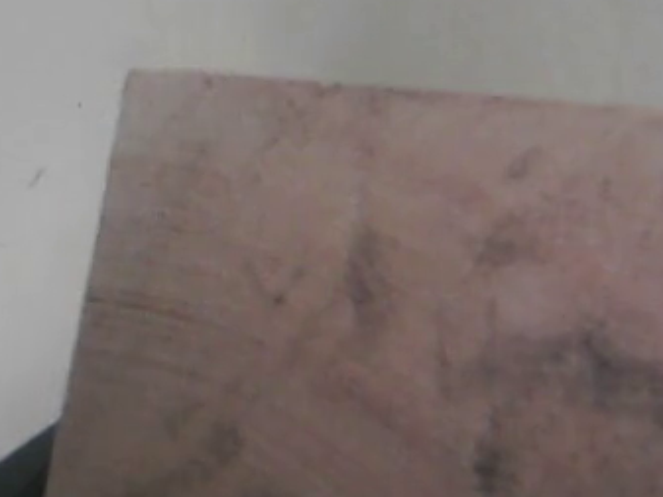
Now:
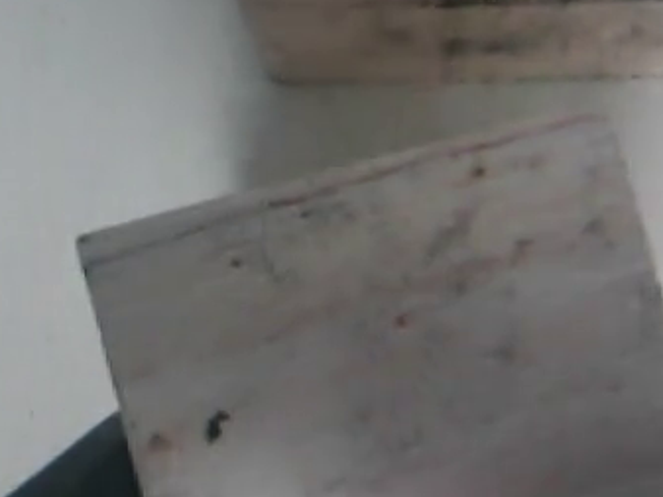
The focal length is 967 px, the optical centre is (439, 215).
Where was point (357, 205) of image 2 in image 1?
moved
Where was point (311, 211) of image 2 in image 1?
moved
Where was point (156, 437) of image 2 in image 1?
moved
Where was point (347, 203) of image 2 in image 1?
moved
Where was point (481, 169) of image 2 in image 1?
moved
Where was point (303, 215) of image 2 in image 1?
moved
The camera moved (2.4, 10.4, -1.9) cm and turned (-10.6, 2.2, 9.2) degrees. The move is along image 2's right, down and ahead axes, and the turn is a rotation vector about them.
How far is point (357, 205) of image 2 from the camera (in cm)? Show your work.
Match in image 1: it moved, so can't triangulate
Depth ≈ 10.3 cm
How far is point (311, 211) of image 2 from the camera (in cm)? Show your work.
Match in image 1: it moved, so can't triangulate
Depth ≈ 10.3 cm
